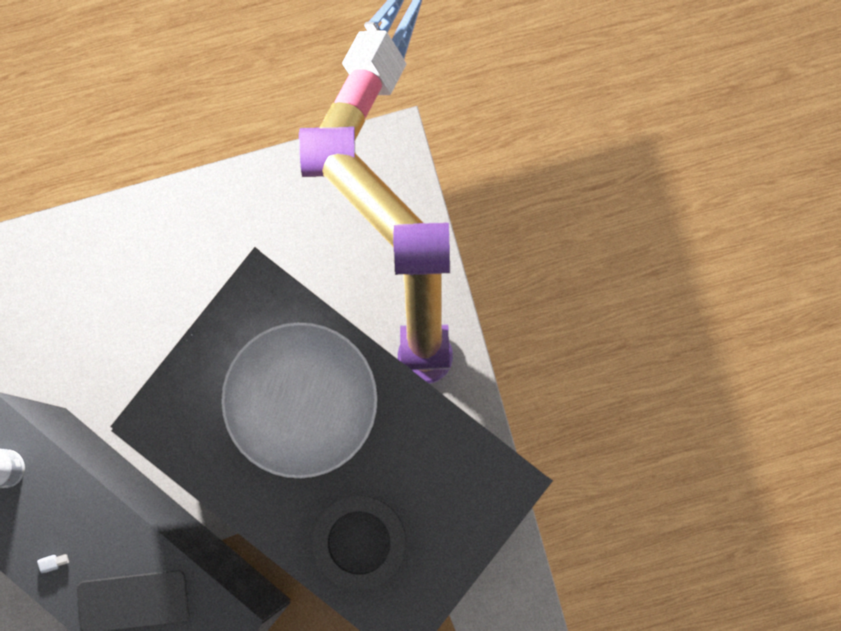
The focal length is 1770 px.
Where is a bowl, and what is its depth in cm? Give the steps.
Position in the image: (299, 400)
Endpoints: (222, 400), (376, 400)
Size in pixels = 376 - 222 = 154 px
Actual size: about 18.8 cm
Distance from the camera = focal length * actual size / size in pixels = 1770 * 18.8 / 154 = 216.1 cm
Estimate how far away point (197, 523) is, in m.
2.827
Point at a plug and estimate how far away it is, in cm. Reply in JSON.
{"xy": [52, 563], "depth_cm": 237.6}
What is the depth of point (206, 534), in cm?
278.9
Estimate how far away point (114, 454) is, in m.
2.819
